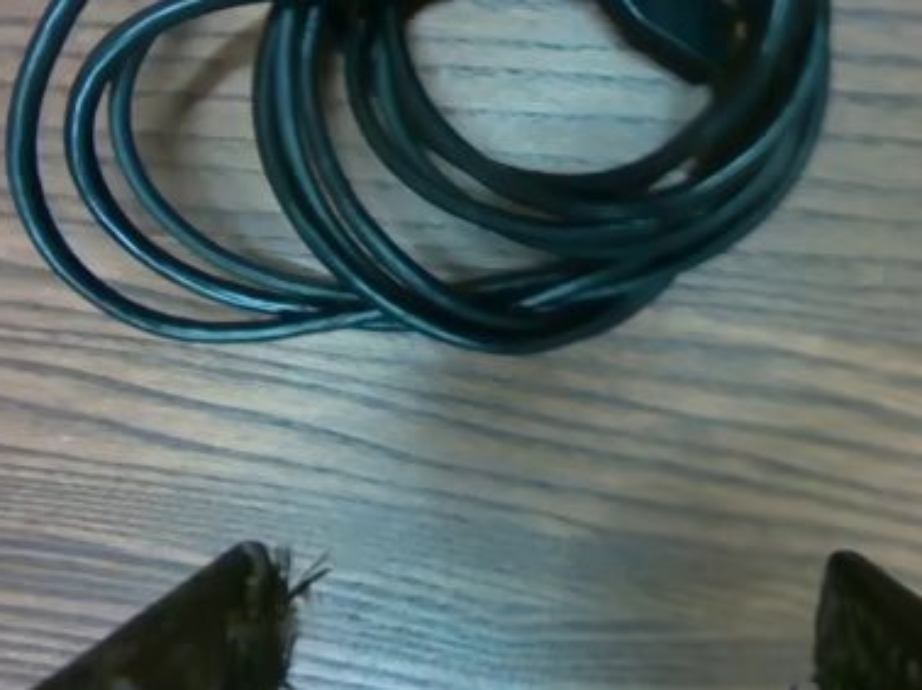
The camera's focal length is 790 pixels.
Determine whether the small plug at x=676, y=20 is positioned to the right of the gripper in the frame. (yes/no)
yes

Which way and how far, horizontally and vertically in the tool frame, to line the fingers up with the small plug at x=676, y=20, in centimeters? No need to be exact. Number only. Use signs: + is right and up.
2, 6

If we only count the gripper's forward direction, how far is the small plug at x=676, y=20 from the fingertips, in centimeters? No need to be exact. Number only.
11

